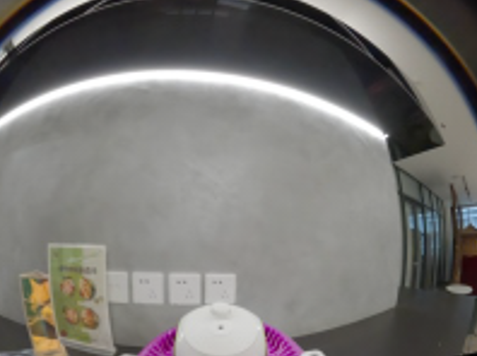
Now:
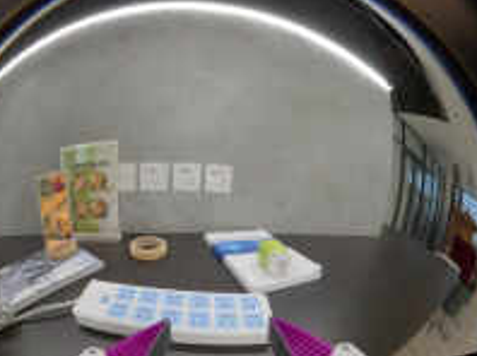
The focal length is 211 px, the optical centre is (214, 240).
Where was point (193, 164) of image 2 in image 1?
[191, 274]
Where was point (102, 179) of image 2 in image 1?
[90, 287]
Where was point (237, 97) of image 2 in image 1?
[235, 190]
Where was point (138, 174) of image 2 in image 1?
[130, 284]
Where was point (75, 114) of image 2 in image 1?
[62, 205]
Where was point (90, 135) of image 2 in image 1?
[77, 234]
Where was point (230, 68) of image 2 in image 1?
[224, 155]
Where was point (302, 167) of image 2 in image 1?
[312, 259]
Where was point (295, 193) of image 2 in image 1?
[306, 290]
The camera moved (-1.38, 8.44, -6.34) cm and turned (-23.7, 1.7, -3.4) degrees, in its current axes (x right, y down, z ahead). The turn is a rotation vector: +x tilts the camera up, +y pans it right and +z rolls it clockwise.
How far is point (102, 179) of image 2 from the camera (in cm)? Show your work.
Same point in image 1: (90, 287)
Lens distortion: too large to triangulate
Estimated depth ~ 54.2 cm
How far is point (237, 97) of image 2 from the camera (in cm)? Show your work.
Same point in image 1: (235, 190)
Lens distortion: too large to triangulate
Estimated depth ~ 56.9 cm
